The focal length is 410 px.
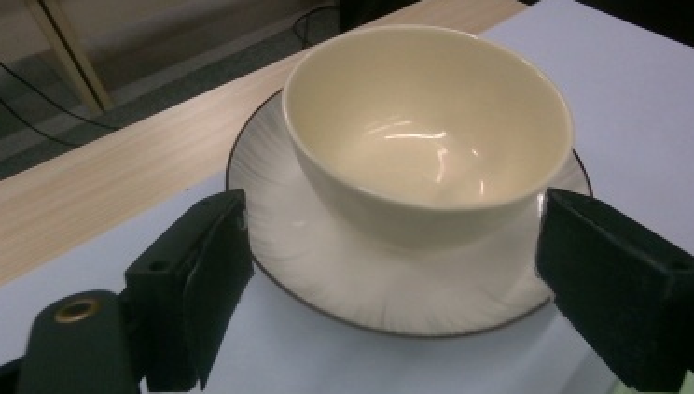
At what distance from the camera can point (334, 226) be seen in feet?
0.677

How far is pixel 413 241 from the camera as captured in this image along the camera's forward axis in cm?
15.7

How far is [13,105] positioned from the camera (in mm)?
1122

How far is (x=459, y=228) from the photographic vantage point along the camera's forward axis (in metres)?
0.142

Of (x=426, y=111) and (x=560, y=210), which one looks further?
(x=426, y=111)

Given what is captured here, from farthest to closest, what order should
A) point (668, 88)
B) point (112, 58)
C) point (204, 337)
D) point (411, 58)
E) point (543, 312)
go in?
point (112, 58)
point (668, 88)
point (411, 58)
point (543, 312)
point (204, 337)

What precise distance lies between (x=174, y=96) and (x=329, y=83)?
1.270 metres

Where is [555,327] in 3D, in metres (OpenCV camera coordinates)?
(0.092, 0.058, 0.179)

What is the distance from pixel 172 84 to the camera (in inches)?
52.80

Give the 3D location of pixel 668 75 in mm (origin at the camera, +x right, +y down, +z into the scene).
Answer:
(245, -92, 300)

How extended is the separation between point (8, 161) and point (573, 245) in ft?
4.807

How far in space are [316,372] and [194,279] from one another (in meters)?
0.114

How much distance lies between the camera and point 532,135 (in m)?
0.176

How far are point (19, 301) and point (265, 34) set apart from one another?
150.1 centimetres

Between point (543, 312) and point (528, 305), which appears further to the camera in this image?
point (543, 312)

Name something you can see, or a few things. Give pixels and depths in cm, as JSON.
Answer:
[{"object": "bowl", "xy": [428, 135], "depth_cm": 23.5}]

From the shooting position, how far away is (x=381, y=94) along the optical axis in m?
0.215

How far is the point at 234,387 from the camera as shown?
0.532 ft
